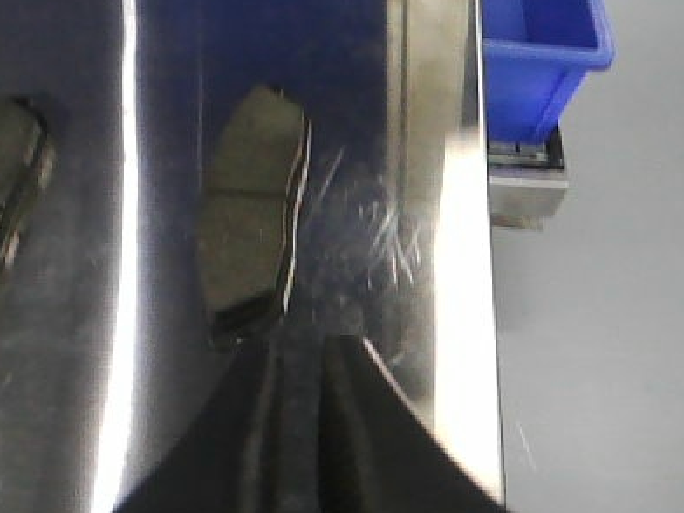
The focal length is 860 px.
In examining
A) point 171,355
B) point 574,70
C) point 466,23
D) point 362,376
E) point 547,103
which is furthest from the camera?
point 547,103

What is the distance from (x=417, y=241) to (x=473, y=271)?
0.02m

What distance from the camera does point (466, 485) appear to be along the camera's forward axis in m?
0.08

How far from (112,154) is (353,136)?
96 millimetres

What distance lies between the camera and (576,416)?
3.403 ft

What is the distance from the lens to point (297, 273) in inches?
12.00

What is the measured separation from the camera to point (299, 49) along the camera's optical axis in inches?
14.24

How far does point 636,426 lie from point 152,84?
2.708 feet

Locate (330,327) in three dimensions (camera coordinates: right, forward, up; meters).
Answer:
(-0.004, 0.295, -0.024)

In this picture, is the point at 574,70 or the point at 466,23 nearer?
the point at 466,23

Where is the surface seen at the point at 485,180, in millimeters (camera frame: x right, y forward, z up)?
(53, 321, 28)

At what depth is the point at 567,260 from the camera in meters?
1.13

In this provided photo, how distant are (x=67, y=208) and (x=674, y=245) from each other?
953 millimetres

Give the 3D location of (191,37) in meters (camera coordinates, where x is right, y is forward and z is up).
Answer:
(-0.066, 0.371, 0.096)

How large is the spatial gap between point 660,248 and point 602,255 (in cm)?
7.1

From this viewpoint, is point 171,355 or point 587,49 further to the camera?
point 587,49

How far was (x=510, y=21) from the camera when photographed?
3.988 ft

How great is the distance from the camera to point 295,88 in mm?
350

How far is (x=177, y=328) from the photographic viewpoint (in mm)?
299

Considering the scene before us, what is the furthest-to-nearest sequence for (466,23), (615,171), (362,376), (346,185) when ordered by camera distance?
(615,171) > (466,23) > (346,185) > (362,376)

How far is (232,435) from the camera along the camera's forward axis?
0.307ft

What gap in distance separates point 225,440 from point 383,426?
0.062 ft
